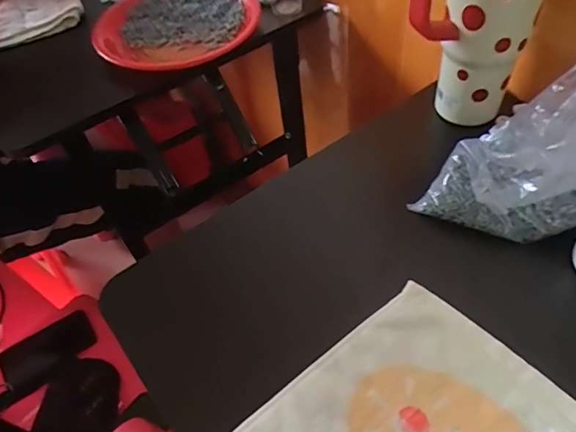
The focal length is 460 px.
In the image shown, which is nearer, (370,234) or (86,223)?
(370,234)

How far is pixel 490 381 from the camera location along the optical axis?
329mm

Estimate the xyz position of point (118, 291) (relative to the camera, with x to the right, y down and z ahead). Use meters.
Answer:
(-0.163, 0.073, 0.450)

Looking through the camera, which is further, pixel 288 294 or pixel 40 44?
pixel 40 44

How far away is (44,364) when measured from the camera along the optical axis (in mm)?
887

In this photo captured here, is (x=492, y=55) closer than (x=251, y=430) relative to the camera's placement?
No

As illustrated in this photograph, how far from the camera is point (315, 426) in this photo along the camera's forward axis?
31.8cm

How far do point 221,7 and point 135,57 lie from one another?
16.0cm

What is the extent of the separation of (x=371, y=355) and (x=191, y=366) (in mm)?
250

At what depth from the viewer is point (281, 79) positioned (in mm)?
808

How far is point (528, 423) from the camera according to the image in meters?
0.307

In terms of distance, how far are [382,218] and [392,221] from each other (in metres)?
0.013

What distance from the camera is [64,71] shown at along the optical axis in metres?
0.689

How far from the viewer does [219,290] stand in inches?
19.41

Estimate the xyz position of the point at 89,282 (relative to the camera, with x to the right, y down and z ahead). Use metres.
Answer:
(-0.646, 0.220, 1.527)

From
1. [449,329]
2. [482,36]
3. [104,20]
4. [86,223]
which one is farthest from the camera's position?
[86,223]

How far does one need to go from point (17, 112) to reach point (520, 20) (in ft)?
2.081

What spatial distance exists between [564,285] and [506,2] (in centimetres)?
25.2

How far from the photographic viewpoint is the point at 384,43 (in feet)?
2.270

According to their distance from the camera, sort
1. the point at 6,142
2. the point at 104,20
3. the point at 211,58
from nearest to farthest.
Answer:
the point at 6,142 → the point at 211,58 → the point at 104,20

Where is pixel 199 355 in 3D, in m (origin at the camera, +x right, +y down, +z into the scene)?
(-0.099, 0.157, 0.514)

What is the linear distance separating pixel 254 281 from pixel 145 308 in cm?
11.5

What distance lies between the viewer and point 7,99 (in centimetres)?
69.8
